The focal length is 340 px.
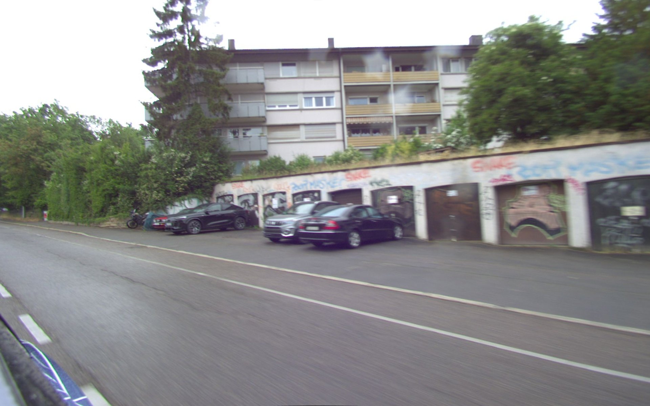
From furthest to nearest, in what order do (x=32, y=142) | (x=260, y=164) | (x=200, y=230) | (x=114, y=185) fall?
1. (x=32, y=142)
2. (x=260, y=164)
3. (x=114, y=185)
4. (x=200, y=230)

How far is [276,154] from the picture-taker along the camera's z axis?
1160 inches

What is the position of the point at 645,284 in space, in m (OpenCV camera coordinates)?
(5.94, 1.46, 6.16)

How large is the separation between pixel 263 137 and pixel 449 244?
64.7ft

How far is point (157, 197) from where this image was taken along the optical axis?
22.1m

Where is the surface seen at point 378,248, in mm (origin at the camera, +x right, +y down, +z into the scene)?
(2051, 1577, 11823)

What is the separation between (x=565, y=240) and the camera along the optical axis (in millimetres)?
10825

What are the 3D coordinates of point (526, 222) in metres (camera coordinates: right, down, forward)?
(7.05, 0.70, 11.55)

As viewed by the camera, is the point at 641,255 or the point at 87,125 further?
the point at 87,125

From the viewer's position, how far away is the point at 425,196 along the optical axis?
13.6 meters

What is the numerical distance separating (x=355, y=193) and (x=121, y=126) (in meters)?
47.7

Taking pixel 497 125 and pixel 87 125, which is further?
pixel 87 125

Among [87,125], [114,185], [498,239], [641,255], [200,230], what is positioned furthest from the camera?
[87,125]

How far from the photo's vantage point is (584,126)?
14268 mm

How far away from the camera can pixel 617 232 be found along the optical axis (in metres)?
9.81

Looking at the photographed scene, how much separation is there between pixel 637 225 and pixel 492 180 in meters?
3.99

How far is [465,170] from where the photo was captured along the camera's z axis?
12519 mm

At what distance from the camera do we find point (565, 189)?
35.6 feet

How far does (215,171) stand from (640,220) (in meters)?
21.6

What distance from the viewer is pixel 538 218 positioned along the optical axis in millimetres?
11352

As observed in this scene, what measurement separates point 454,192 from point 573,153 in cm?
384

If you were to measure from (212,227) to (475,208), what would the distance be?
13.0 m

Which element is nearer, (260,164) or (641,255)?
(641,255)
